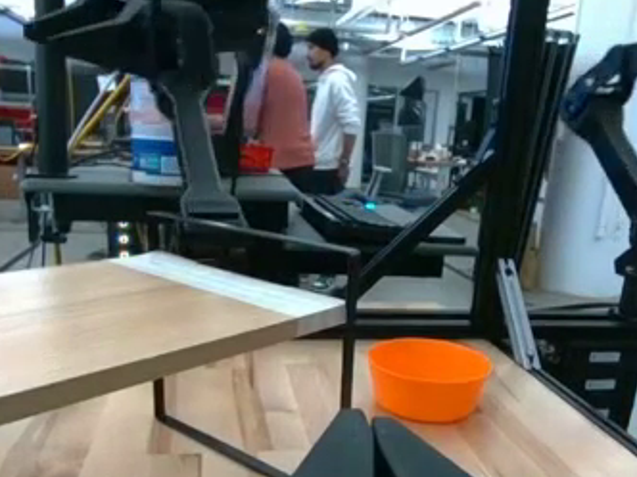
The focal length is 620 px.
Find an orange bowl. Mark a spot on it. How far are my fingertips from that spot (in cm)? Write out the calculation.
Where the fingertips would meet: at (377, 442), depth ≈ 11.0 cm
Orange bowl: at (432, 393), depth ≈ 53.7 cm
Ahead = object depth - fingertip depth = 53.7 - 11.0 = 42.7 cm
Right of the fingertips ≈ 8.7 cm
Down from the fingertips ≈ 3.3 cm
Distance = sqrt(ahead^2 + right^2 + down^2) = sqrt(42.7^2 + 8.7^2 + 3.3^2) = 43.7 cm
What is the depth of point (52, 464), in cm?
44.4
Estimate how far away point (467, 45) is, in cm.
359.2
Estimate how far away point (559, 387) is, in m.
0.61
